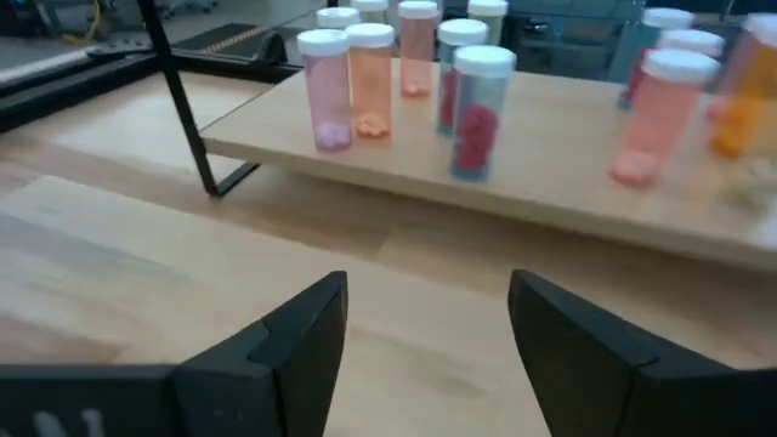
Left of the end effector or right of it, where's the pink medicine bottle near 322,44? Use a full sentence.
To line up with the pink medicine bottle near 322,44, the gripper must shift left.
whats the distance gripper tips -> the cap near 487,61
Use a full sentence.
The straight-line distance between the gripper tips and the cap near 487,61 is 12.6 cm.
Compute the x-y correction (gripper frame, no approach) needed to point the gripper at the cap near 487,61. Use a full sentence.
The in-plane displacement from the gripper axis to the cap near 487,61 amounts to 3.6 cm to the right and 5.9 cm up.
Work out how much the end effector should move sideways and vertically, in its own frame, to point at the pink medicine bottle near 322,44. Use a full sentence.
The sideways and vertical offset from the gripper's axis to the pink medicine bottle near 322,44 is 4.4 cm to the left and 6.7 cm up.
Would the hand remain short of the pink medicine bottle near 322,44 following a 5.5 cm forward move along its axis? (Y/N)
Y
